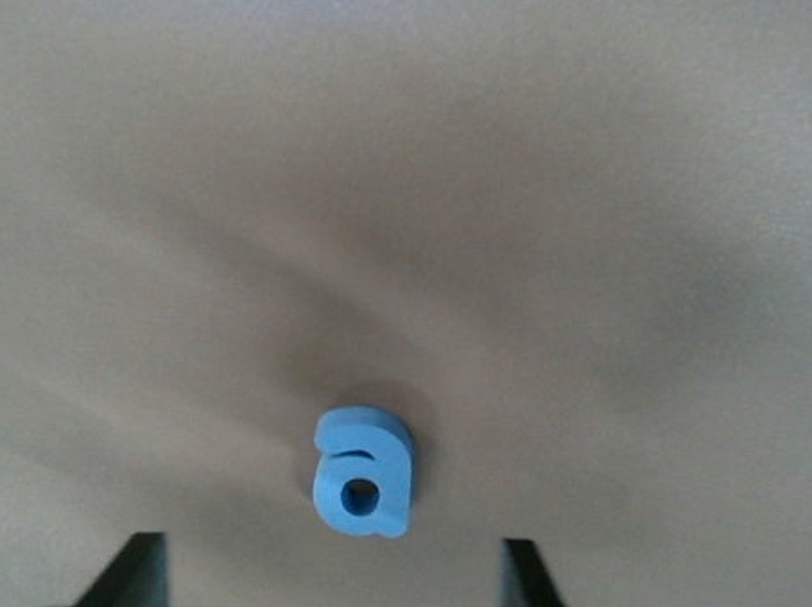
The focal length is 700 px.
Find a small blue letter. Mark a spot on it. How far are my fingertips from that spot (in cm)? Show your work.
Where the fingertips would meet: pixel (333, 581), depth ≈ 16.4 cm
Small blue letter: pixel (366, 475), depth ≈ 16.8 cm
Forward = object depth - fingertip depth = 16.8 - 16.4 = 0.4 cm
Right of the fingertips ≈ 0.8 cm
Down from the fingertips ≈ -2.5 cm
Straight-line distance = √(forward² + right² + down²) = √(0.4² + 0.8² + (-2.5)²) = 2.7 cm
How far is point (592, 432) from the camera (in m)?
0.170
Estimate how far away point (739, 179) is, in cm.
14.4
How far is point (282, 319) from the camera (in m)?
0.162
